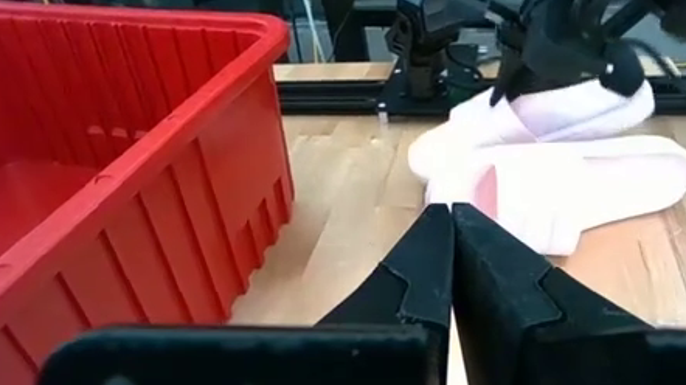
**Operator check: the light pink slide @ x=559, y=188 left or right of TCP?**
right

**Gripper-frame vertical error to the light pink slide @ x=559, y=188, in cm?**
14 centimetres down

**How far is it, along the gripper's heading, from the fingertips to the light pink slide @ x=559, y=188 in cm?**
approx. 33 centimetres

